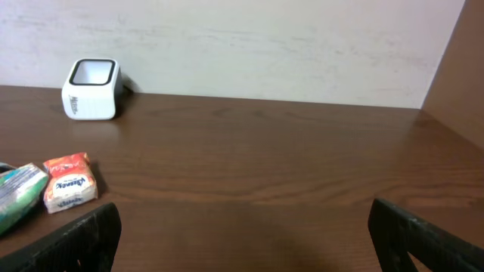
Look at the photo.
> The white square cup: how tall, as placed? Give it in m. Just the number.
0.087
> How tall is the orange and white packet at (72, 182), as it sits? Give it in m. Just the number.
0.036
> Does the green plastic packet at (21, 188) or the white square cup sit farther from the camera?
white square cup
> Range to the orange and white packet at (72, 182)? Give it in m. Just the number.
0.284
